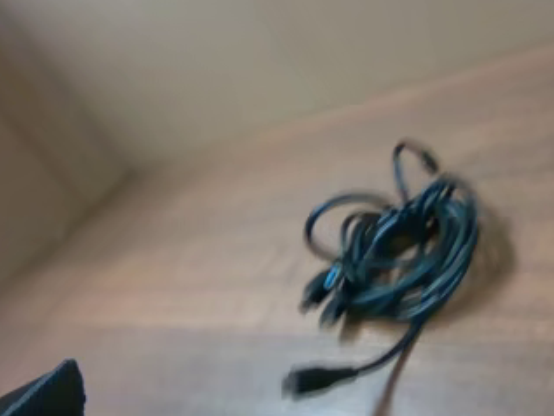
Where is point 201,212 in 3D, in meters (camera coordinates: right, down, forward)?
(-0.091, 0.005, 0.738)

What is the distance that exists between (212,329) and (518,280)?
0.265 m

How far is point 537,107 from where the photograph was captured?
18.49 inches

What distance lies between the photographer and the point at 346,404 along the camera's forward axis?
335mm

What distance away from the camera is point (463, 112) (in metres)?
0.544

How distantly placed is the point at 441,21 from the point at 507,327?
0.410 m

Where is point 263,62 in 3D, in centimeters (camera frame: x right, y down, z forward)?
(-1.6, -20.1, 78.5)

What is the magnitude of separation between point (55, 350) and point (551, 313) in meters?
0.531

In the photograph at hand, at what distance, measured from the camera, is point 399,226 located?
414 millimetres

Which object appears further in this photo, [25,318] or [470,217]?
[25,318]

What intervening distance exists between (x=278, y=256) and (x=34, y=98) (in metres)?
0.705

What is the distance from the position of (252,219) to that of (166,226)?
0.185 meters

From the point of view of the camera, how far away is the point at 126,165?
1.131 m

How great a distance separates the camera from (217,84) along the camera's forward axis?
2.831ft

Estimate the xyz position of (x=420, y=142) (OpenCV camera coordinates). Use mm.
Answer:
(143, -65, 547)

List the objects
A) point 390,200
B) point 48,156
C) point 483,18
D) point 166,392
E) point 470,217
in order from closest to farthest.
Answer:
point 470,217 < point 166,392 < point 390,200 < point 483,18 < point 48,156

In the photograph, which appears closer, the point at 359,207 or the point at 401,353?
the point at 401,353

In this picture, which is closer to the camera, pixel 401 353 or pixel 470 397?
pixel 470 397

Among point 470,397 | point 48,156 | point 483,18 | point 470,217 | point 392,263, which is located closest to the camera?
point 470,397

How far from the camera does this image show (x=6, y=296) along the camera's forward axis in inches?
36.30

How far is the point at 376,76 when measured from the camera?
0.700 m

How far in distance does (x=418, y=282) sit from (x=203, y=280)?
281 millimetres

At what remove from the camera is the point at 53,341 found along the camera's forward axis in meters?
0.671
